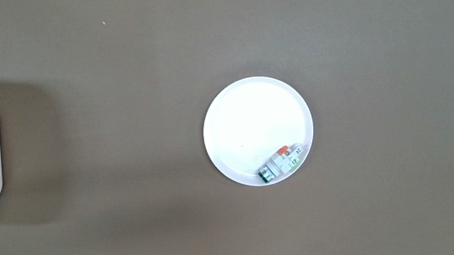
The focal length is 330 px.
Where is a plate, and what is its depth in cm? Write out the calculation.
Pixel: (248, 120)
Endpoints: (202, 131), (313, 131)
Span in pixels = 313 − 202 = 111 px
True span ≈ 18.8 cm
Depth = focal length × true span / span in pixels = 330 × 18.8 / 111 = 55.9 cm
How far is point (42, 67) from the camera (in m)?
0.570
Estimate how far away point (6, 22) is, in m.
0.562
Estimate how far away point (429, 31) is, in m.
0.548
